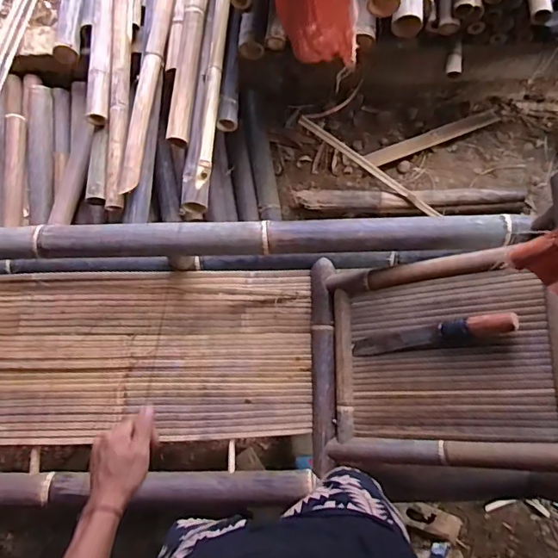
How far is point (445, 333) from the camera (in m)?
0.987
